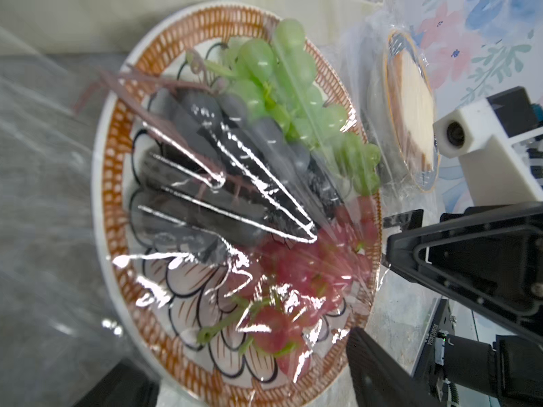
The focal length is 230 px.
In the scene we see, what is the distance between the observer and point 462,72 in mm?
505

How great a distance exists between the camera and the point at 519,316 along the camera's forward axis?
0.119m

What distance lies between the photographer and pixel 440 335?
36.7 cm

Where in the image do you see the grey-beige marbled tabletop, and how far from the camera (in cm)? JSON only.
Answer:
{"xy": [7, 282], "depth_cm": 7.5}

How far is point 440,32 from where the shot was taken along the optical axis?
0.509 metres

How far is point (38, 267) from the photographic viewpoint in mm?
81

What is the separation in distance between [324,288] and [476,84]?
602mm

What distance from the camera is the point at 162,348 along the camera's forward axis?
0.255 ft

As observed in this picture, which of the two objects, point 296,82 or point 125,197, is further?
point 296,82

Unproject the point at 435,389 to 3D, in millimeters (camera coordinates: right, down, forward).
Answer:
(227, 241, 325)

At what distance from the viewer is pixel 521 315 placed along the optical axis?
11.9 centimetres

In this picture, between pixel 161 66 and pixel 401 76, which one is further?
pixel 401 76

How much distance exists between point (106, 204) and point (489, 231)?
0.175m

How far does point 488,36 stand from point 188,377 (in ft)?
2.273

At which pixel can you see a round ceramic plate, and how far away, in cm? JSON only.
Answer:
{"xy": [109, 168], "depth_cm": 7.0}

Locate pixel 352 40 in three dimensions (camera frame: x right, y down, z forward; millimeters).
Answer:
(99, -190, 294)

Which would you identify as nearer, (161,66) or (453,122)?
(161,66)

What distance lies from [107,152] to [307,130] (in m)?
0.097

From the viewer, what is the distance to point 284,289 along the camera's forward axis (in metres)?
0.116
